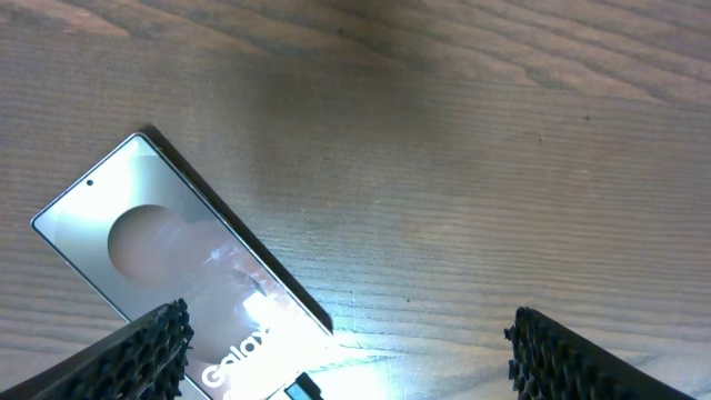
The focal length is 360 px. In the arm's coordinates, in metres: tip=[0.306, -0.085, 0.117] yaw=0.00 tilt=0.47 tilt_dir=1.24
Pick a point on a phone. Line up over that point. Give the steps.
Phone: pixel (139, 226)
Going straight down, the gripper lands at: (322, 253)
Gap right in the picture: about -0.101 m
Gap up in the picture: about 0.018 m
Picture right, in the arm's axes = (cos(yaw), sin(yaw)) = (cos(0.00), sin(0.00)) = (1.000, 0.000)
Picture up, in the arm's axes = (-sin(yaw), cos(yaw)) = (0.000, 1.000)
Move = gap right * picture right + gap up * picture up = -0.101 * (1.000, 0.000) + 0.018 * (0.000, 1.000) = (-0.101, 0.018) m
New position = tip + move = (0.306, -0.085) + (-0.101, 0.018) = (0.205, -0.067) m
Distance to move = sqrt((-0.101)^2 + 0.018^2) = 0.103 m
Lined up before the move (within 0.02 m)? 0.103 >= 0.02, so no
